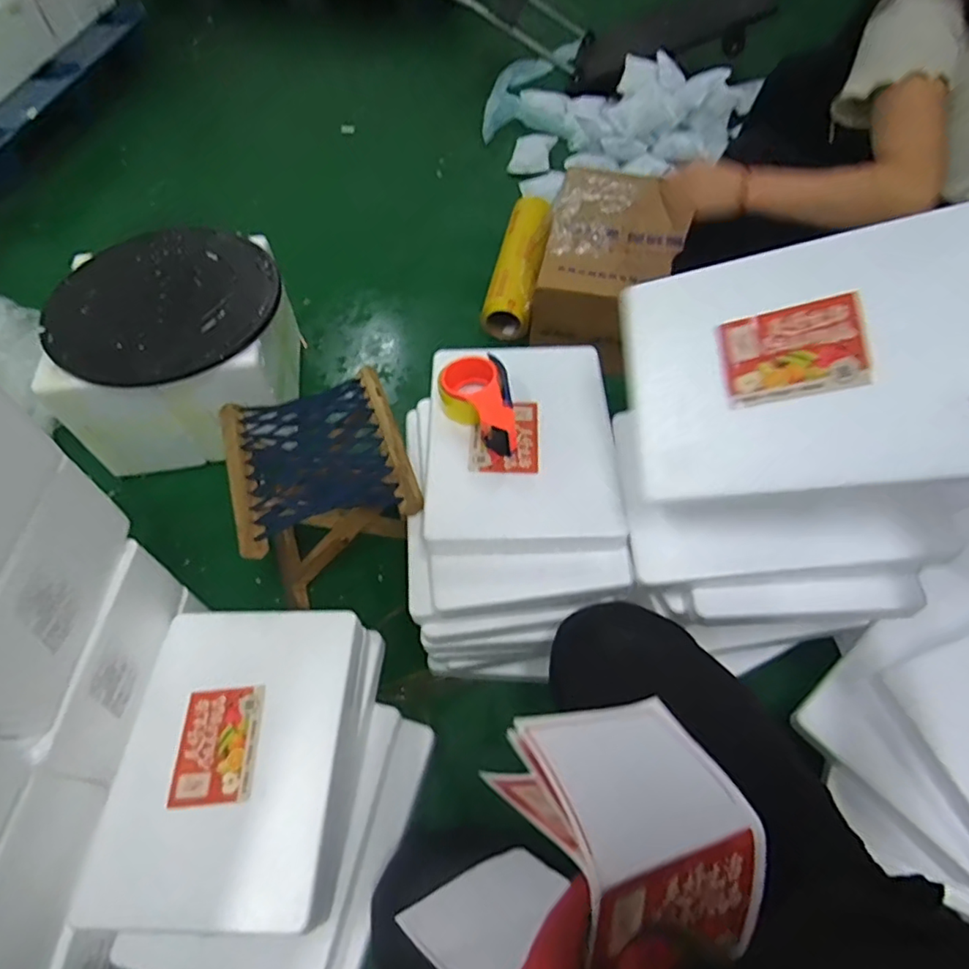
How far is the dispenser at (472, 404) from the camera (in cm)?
80.9
